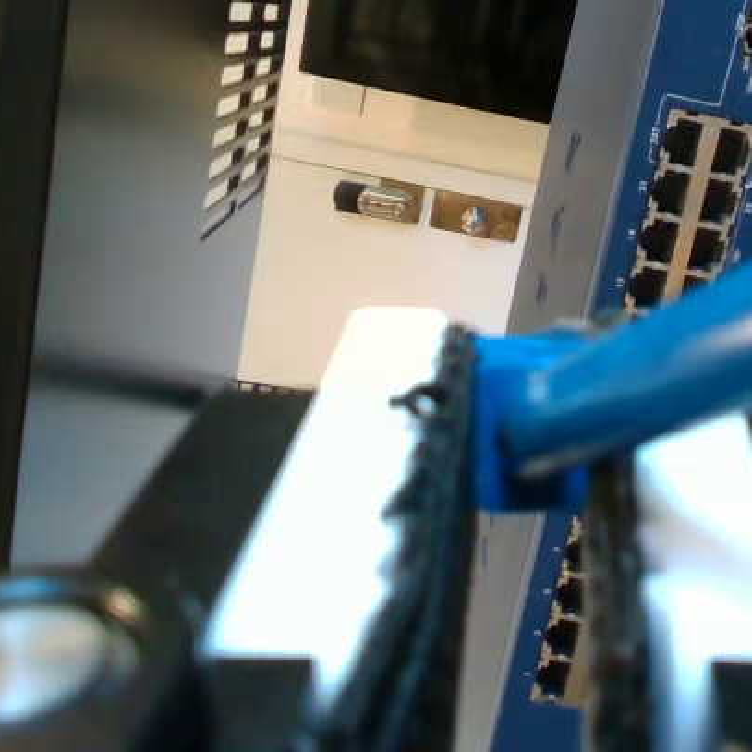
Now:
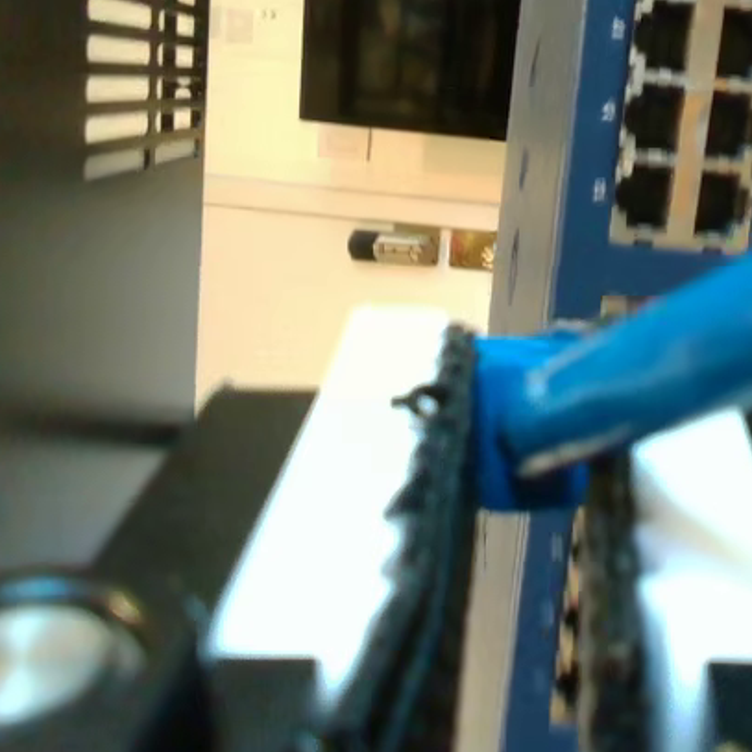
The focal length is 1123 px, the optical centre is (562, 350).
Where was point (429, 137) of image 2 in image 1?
[421, 100]
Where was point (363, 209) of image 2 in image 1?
[351, 162]
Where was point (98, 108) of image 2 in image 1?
[212, 185]
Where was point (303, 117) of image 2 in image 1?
[303, 70]
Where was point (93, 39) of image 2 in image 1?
[216, 136]
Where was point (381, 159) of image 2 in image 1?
[373, 115]
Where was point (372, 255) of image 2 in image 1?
[356, 208]
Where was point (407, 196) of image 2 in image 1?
[395, 154]
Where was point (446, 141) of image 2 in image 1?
[437, 104]
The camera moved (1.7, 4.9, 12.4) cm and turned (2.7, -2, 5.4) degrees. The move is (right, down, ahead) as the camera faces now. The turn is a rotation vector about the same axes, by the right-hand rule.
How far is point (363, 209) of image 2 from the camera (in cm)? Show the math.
Same point in image 1: (351, 162)
Lens distortion: small
With the camera's turn undone = (351, 162) rotated by (-2.7, 2, -5.4) degrees = (378, 235)
Parallax in y = 235 − 209 = 26 px
Pixels from centre = 235 − 350 = -115 px
Depth = (focal length × move down − pixels from centre × move ahead) / parallax = (1123 × 4.9 − (-115) × 12.4) / 26 = (5502.7 − (-1426)) / 26 = 6928.7 / 26 = 266.5 cm
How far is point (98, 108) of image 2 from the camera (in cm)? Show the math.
Same point in image 1: (212, 185)
Lens distortion: small
With the camera's turn undone = (212, 185) rotated by (-2.7, 2, -5.4) degrees = (245, 271)
Parallax in y = 271 − 108 = 163 px
Pixels from centre = 271 − 350 = -79 px
Depth = (focal length × move down − pixels from centre × move ahead) / parallax = (1123 × 4.9 − (-79) × 12.4) / 163 = (5502.7 − (-979.6)) / 163 = 6482.3 / 163 = 39.8 cm
